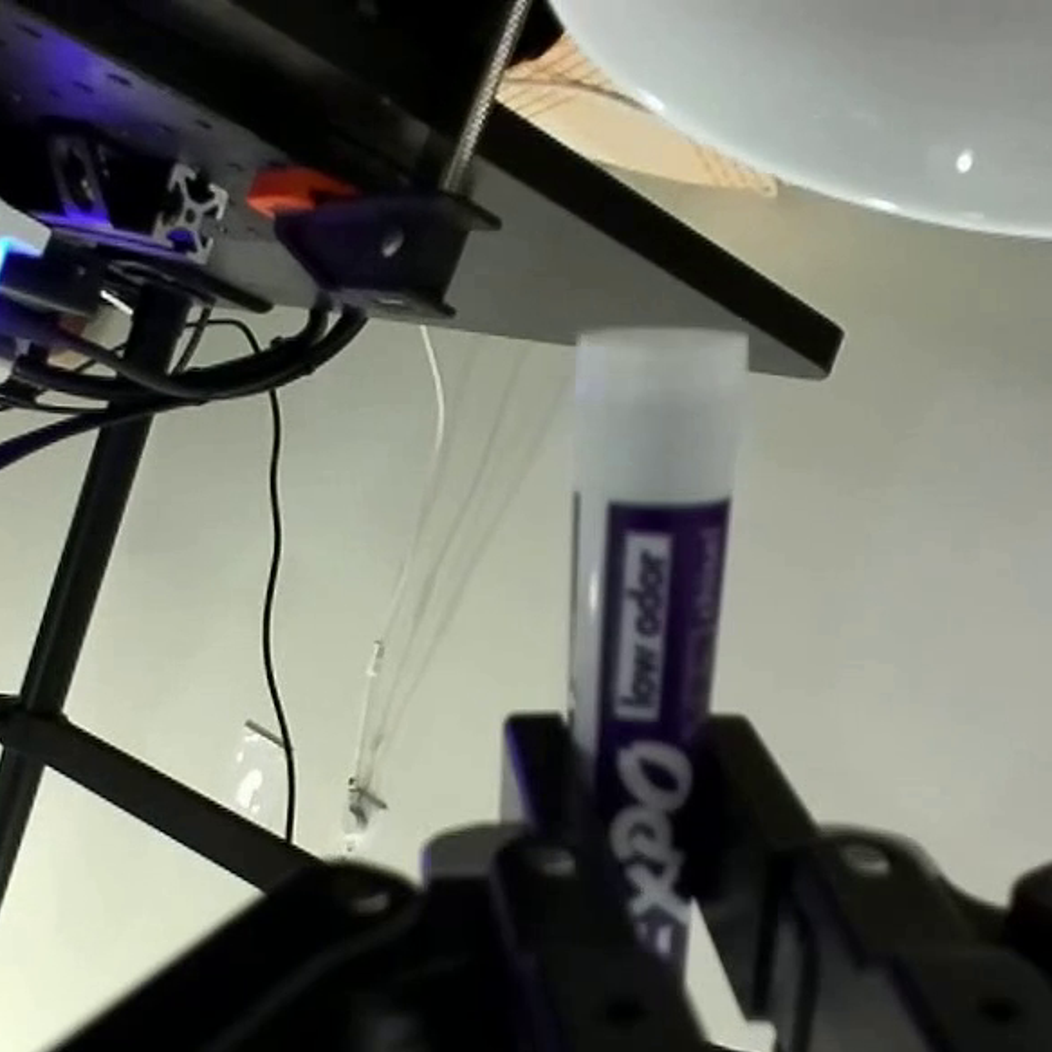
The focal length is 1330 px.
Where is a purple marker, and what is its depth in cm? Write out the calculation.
Position in the image: (657, 417)
Opposite edges: (571, 636), (713, 652)
Span in pixels = sqrt((713 - 571)**2 + (652 - 636)**2) = 143 px
Actual span ~ 1.6 cm
Depth = focal length * actual span / span in pixels = 1330 * 1.6 / 143 = 14.9 cm
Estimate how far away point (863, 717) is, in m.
1.20
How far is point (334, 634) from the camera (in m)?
1.76
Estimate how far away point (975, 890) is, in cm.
109.9
